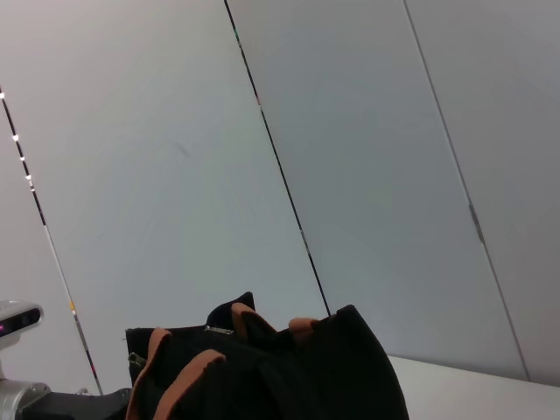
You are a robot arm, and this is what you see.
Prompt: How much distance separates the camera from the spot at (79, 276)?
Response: 30.5 inches

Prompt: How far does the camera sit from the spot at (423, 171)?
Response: 25.2 inches

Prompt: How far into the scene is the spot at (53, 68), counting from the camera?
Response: 31.3 inches

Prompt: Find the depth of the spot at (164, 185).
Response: 33.1 inches

